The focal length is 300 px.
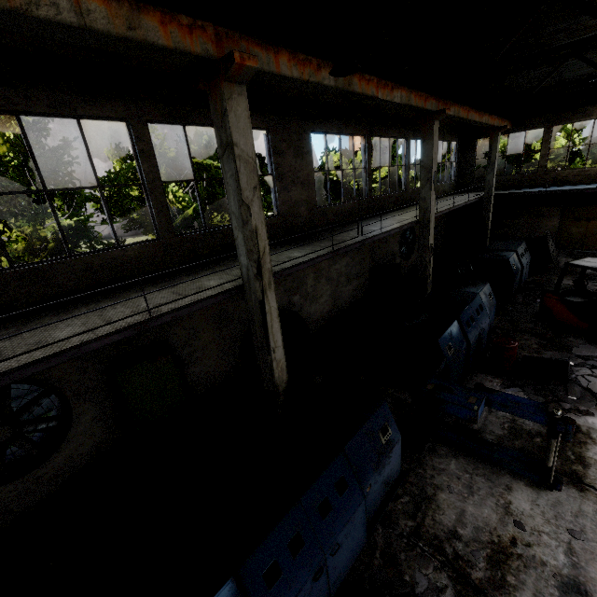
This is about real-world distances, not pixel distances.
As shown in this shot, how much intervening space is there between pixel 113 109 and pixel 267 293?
5011mm

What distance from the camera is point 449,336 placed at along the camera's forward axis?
8.12m

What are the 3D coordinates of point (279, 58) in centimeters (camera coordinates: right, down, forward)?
(-35, -440, 546)

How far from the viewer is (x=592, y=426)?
268 inches

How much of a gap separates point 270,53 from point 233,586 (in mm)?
7889

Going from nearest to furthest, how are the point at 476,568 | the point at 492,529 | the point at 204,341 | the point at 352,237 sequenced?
the point at 476,568
the point at 492,529
the point at 204,341
the point at 352,237

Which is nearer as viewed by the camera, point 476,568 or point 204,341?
point 476,568

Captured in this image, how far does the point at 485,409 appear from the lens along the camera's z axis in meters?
7.65

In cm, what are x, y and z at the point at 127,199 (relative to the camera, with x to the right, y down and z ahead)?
(-919, -534, 1603)

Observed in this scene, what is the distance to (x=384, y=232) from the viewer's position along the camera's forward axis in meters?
10.4

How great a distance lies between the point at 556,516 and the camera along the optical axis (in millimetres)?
5191

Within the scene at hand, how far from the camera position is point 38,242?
36.0ft

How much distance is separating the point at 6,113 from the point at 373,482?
9.07 m

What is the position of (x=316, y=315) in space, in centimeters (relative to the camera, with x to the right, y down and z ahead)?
(76, 72, 1243)

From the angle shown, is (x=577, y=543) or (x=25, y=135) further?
(x=25, y=135)

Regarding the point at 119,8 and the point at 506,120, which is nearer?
the point at 119,8

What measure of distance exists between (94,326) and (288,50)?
6.04 meters

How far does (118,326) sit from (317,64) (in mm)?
6367

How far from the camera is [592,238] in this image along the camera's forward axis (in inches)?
740

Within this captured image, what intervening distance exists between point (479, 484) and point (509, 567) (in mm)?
1380

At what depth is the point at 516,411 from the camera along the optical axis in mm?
5480

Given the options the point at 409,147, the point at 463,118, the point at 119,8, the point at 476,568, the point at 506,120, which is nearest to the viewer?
the point at 119,8

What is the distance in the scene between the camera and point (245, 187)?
538 centimetres
